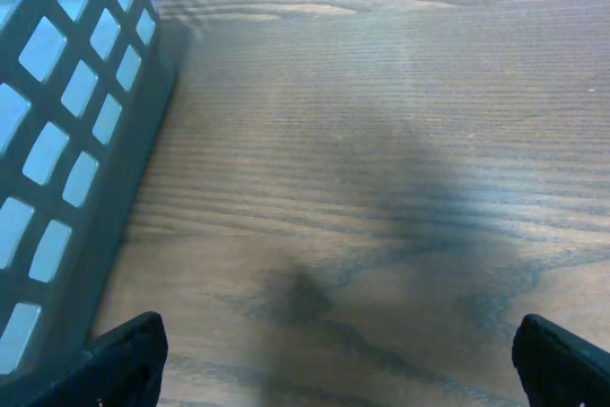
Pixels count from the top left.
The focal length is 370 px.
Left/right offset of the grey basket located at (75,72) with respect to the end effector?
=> 0.117 metres to the left.
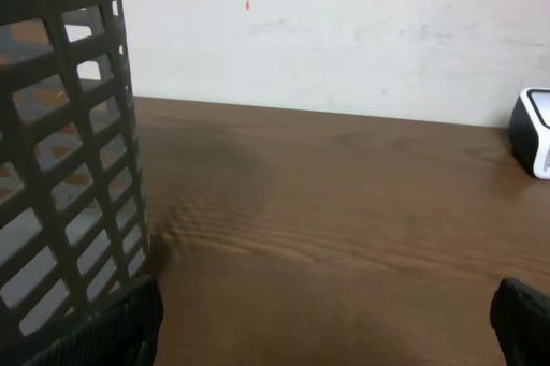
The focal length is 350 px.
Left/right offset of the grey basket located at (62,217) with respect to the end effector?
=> 0.119 metres to the left.
